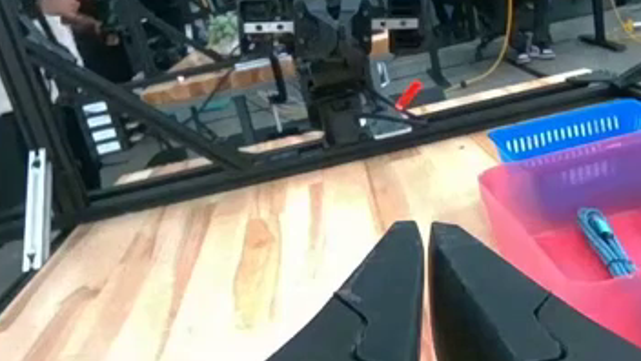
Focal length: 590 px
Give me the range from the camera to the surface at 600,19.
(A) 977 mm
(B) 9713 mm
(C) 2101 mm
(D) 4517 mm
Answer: D
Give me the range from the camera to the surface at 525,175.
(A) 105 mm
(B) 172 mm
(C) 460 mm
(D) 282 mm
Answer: C
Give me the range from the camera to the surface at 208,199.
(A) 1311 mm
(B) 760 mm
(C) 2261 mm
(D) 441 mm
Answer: B
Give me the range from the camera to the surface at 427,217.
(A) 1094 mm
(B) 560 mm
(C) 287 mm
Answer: B
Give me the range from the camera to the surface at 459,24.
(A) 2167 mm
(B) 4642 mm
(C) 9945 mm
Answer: B
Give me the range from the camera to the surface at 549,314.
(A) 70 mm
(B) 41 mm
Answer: A
